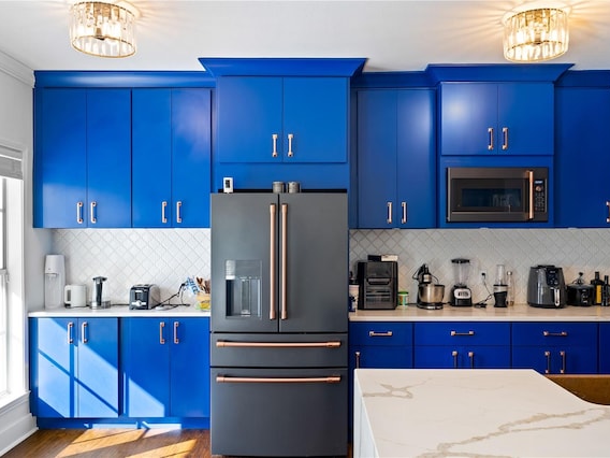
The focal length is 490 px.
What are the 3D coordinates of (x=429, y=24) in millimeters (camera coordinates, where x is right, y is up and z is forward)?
(668, 1101, 2663)

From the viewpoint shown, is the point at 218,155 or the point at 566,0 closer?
the point at 566,0

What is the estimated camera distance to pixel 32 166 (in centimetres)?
355

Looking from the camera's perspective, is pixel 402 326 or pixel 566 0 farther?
pixel 402 326

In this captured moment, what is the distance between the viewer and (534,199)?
134 inches

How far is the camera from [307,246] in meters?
3.03

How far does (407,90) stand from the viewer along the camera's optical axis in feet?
11.6

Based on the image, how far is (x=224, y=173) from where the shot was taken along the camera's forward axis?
3.33m

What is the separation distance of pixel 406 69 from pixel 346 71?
0.47m

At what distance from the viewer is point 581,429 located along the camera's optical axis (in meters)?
1.37

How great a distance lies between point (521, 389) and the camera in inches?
67.7

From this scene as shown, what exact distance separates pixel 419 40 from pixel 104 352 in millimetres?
2888

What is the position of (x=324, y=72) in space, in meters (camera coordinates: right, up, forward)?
(0.13, 1.04, 3.28)

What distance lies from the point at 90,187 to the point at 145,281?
82 cm

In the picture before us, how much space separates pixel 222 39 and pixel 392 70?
4.07 feet

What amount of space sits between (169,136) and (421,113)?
1816mm

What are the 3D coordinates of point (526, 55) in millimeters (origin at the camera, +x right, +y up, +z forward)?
(1137, 889, 2535)

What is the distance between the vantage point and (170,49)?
306 cm

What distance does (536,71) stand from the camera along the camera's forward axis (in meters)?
3.38

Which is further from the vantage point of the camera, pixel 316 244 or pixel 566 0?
pixel 316 244

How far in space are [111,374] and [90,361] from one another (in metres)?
0.17
